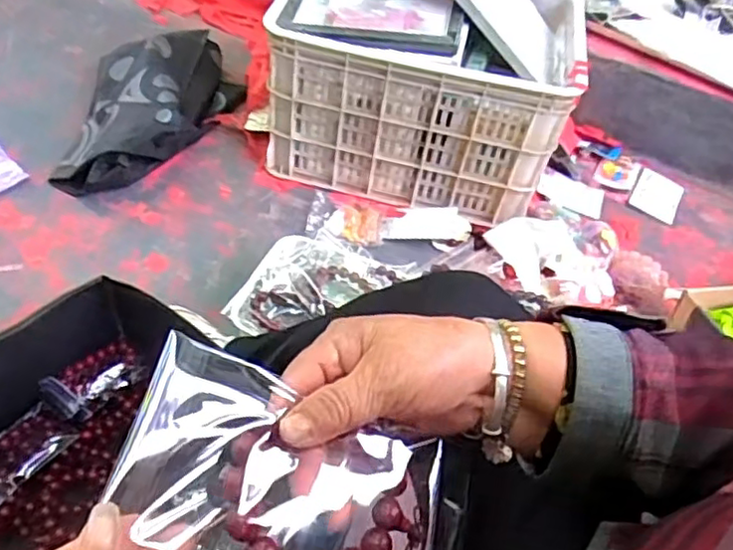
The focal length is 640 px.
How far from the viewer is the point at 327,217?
3.678 feet

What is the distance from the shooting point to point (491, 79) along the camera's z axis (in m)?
0.931

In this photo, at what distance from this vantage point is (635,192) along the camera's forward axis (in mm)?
1285

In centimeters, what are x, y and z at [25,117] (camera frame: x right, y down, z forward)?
(-66.0, -30.4, 119.0)

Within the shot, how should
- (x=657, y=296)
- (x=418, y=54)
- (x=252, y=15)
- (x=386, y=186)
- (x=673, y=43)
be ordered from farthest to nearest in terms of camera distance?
(x=252, y=15)
(x=673, y=43)
(x=386, y=186)
(x=657, y=296)
(x=418, y=54)

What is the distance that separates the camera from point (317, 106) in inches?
41.74

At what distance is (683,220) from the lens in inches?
50.89

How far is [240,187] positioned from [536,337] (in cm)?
92.3

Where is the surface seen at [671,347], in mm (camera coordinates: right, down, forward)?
(161, 38, 350)

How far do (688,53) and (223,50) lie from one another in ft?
3.222

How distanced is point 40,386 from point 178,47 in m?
0.783

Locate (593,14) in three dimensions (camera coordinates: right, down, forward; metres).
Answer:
(0.477, -0.550, 1.332)

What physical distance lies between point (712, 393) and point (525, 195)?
80.9 centimetres

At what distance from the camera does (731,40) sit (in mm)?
1335

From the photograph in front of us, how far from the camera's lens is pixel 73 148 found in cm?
112.1

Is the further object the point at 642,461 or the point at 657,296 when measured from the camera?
the point at 657,296

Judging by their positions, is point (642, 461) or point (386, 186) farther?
point (386, 186)

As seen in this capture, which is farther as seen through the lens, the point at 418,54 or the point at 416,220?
the point at 416,220

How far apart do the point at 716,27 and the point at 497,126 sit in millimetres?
674

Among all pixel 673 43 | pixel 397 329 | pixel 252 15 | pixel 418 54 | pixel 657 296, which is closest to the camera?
pixel 397 329

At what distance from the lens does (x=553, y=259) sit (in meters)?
1.084

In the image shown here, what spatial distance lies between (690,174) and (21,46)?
1487 millimetres

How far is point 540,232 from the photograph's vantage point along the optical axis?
1.096 m
